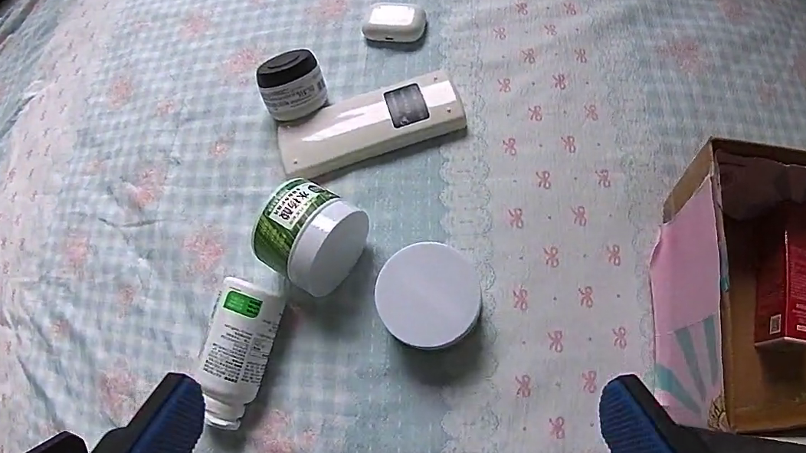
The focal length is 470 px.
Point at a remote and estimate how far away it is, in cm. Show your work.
Pixel: (375, 132)
Opposite edges: (280, 155), (459, 97)
Apparent size = √((459 - 280)² + (155 - 97)²) = 188 px
Real size ≈ 15.4 cm
Distance from the camera = focal length × real size / apparent size = 470 × 15.4 / 188 = 38.5 cm
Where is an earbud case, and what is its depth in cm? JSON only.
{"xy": [394, 21], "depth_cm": 39.8}
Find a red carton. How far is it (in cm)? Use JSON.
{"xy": [795, 288], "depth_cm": 24.4}
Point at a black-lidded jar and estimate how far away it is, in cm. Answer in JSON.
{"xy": [288, 84], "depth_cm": 35.9}
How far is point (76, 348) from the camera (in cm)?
36.4
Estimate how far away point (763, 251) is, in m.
0.282
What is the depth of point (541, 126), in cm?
36.2
